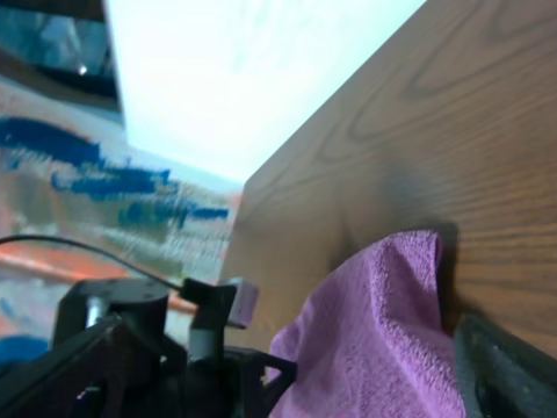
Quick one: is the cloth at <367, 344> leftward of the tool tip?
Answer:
nope
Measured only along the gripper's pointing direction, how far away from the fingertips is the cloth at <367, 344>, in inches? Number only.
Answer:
5.5
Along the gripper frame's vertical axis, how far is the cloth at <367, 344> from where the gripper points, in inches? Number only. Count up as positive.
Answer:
-5.3
